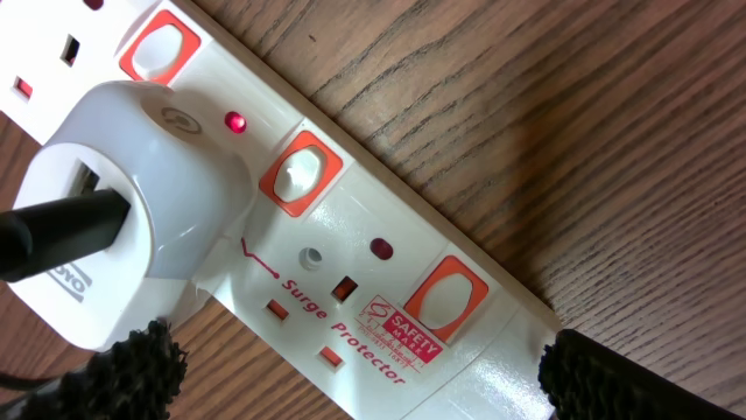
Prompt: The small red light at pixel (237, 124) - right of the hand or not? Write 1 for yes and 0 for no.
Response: 0

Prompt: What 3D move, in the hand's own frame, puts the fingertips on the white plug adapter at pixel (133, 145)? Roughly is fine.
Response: Left 5 centimetres, up 5 centimetres and forward 0 centimetres.

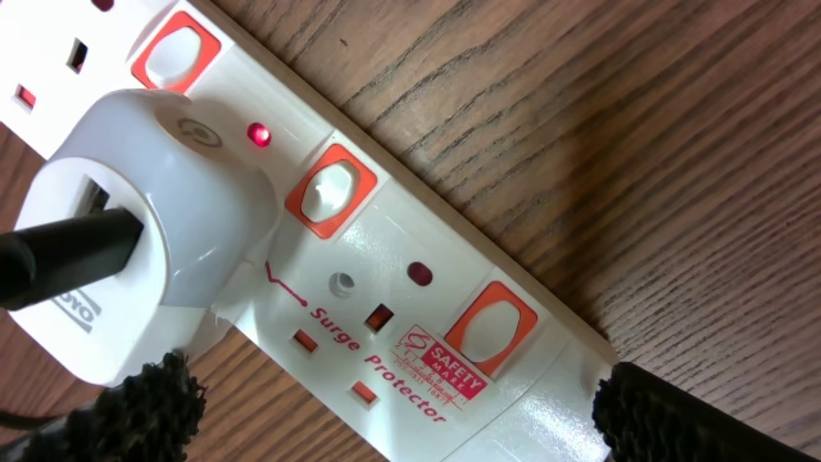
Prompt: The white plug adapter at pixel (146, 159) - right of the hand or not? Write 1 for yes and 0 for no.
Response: 0

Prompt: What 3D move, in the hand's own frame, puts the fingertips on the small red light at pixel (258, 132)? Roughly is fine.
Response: Left 4 centimetres, up 5 centimetres and forward 4 centimetres.

